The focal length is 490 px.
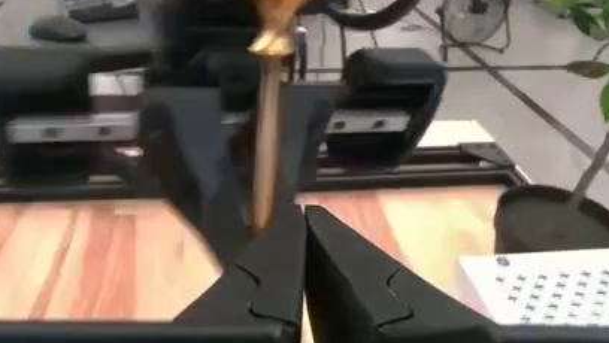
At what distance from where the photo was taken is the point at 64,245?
55.9 centimetres

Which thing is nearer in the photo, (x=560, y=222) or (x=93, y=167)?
(x=93, y=167)

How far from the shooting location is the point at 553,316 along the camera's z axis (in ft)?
1.091

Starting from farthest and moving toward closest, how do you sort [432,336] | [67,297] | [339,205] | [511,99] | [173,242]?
[511,99], [339,205], [173,242], [67,297], [432,336]

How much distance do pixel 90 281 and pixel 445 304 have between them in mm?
529

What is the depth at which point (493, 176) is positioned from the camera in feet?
2.345

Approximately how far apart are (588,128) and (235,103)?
3.049 metres

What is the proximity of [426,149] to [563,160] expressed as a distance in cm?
204.1

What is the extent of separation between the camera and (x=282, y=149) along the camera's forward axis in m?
0.159

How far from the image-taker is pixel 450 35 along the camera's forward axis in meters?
3.704

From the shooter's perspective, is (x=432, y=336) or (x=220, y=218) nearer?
(x=432, y=336)

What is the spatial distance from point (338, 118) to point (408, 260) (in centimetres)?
41.2

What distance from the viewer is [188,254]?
56.5 cm

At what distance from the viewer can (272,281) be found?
6.9 cm

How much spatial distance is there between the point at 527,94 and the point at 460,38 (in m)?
0.815

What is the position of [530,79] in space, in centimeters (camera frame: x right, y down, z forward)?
(147.3, -60.8, 330.8)

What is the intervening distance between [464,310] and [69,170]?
16.0 cm

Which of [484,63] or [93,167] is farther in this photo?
[484,63]

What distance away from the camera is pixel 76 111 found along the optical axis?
0.543 ft

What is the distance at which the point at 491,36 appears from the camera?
3768mm

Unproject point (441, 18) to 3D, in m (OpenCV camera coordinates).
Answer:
(1.013, -1.148, 3.688)

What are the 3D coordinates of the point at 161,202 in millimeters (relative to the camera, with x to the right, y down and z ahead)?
(-187, 40, 627)

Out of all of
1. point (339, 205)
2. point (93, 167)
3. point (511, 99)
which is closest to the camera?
point (93, 167)
